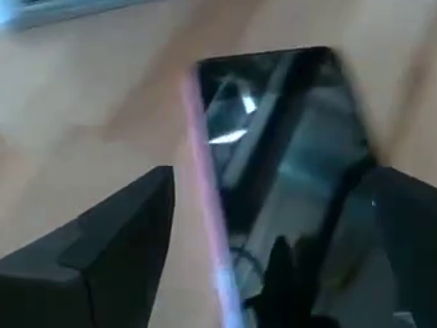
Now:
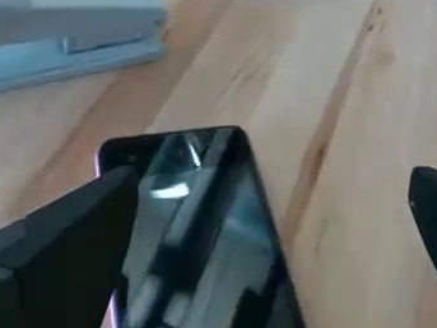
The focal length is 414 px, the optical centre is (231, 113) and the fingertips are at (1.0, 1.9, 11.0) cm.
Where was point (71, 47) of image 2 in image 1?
out of view
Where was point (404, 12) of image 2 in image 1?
out of view
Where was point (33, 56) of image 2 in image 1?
out of view
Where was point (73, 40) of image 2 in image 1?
out of view
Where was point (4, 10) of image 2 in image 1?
out of view
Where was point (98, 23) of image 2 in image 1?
out of view
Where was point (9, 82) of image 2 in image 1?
[97, 3]
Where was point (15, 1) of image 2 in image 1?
out of view
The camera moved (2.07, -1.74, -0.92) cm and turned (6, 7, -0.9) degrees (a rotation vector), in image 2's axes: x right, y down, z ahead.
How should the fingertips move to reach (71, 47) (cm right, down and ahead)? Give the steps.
In image 1: out of view, so can't triangulate
Depth by eye ≈ 20.3 cm
Right of the camera = (x − centre x) × depth / focal length = (71 − 231) × 20.3 / 414 = -7.8 cm
Down from the camera = (y − centre y) × depth / focal length = (47 − 113) × 20.3 / 414 = -3.2 cm
Offset = (right, down, depth) − fingertips = (-7.8, -3.2, 20.3) − (1.0, 1.9, 11.0) = (-8.8, -5.1, 9.3) cm
Between the fingers? no
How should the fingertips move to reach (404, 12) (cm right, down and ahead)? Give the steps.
In image 1: out of view, so can't triangulate
Depth by eye ≈ 29.9 cm
Right of the camera = (x − centre x) × depth / focal length = (404 − 231) × 29.9 / 414 = 12.5 cm
Down from the camera = (y − centre y) × depth / focal length = (12 − 113) × 29.9 / 414 = -7.3 cm
Offset = (right, down, depth) − fingertips = (12.5, -7.3, 29.9) − (1.0, 1.9, 11.0) = (11.5, -9.2, 18.9) cm
Between the fingers? no
